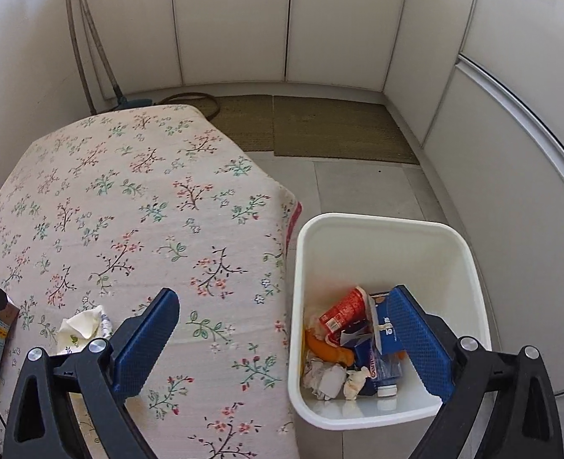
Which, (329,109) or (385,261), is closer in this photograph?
(385,261)

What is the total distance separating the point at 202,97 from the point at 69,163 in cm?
75.0

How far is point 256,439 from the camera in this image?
0.160 meters

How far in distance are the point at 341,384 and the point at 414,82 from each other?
2.780 feet

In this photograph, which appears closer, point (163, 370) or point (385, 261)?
point (163, 370)

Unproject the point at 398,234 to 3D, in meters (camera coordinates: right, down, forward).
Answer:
(0.144, 0.008, 0.298)

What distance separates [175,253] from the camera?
0.257m

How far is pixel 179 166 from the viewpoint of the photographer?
332mm

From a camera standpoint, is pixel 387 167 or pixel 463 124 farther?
pixel 387 167

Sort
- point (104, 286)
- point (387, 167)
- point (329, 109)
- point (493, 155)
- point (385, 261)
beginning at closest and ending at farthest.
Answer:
point (104, 286), point (385, 261), point (493, 155), point (387, 167), point (329, 109)

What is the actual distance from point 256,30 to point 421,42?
1.807 ft

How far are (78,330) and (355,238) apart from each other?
31.8 cm

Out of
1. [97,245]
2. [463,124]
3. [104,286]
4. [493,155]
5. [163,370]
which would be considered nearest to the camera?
[163,370]

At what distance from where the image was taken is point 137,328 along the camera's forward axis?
0.075 meters

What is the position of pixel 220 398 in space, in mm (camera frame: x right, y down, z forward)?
(-51, 141, 180)

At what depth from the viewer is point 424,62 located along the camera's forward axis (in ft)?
1.884

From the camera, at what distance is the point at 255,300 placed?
0.764 feet

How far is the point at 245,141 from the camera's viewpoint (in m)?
0.784

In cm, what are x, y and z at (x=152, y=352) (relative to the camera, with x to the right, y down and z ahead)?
(-4.7, 4.5, 7.9)

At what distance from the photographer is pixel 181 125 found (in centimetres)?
39.1

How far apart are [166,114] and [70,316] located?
1.191 feet

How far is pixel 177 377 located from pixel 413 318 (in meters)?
0.198

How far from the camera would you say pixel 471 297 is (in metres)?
0.241
